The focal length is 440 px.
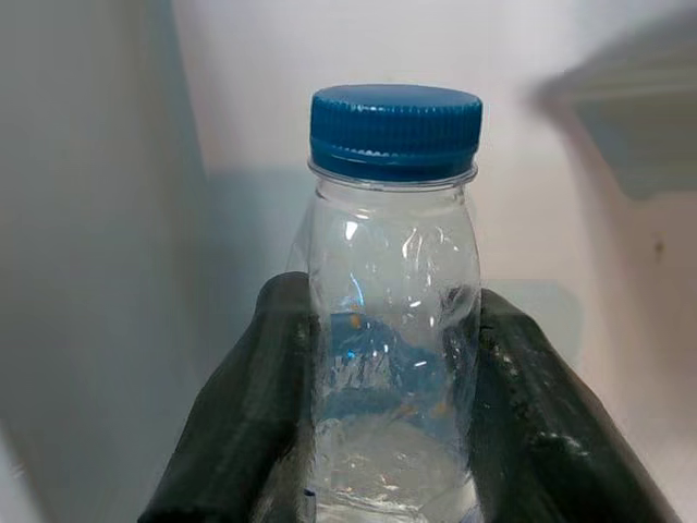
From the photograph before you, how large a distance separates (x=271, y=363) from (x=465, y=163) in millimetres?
45

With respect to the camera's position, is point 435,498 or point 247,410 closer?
point 247,410

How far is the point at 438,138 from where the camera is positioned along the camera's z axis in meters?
0.066

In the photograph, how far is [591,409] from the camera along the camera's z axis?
62 millimetres

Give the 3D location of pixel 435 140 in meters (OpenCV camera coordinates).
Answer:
(0.013, -0.017, 0.066)

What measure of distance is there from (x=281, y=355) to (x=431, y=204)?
0.115 feet

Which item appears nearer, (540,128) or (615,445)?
(615,445)

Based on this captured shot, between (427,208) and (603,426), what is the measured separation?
0.041m

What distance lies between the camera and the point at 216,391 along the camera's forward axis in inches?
2.45

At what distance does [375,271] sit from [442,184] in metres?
0.019

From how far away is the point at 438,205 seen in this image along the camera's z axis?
7.6 cm

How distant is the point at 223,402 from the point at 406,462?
0.041 m

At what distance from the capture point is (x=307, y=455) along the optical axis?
74 millimetres

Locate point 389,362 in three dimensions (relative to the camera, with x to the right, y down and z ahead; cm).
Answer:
(0.7, 1.8, 7.6)

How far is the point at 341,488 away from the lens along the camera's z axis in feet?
0.288

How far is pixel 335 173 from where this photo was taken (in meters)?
0.072

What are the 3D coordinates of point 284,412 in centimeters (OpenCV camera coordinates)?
(-0.9, 2.1, 6.0)

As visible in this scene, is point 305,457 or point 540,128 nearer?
point 305,457

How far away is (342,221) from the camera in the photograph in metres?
0.076

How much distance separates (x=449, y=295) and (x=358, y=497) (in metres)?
0.045

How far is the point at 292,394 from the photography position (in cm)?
6.3
